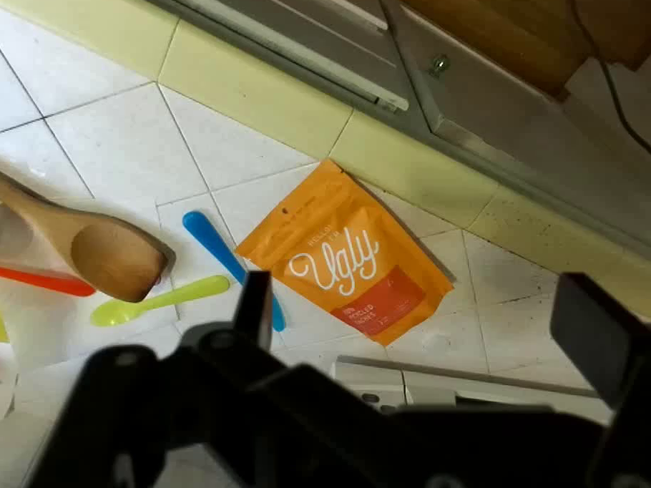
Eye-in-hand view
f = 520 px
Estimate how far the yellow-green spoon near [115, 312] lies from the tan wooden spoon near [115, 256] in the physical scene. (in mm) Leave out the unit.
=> 85
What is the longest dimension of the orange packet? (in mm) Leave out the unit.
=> 179
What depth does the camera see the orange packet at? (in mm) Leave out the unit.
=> 491
